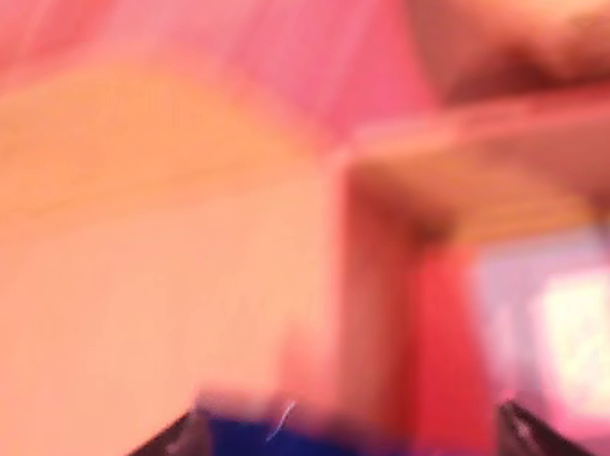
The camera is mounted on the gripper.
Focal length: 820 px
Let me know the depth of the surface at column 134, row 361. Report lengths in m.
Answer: I'd estimate 0.263 m.
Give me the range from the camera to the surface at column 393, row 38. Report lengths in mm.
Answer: Its depth is about 331 mm.
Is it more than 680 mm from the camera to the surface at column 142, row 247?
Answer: no
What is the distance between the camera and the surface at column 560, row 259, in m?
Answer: Depth: 0.268 m.
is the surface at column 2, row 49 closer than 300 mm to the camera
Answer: no
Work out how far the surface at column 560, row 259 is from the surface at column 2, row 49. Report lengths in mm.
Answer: Straight line: 319 mm.
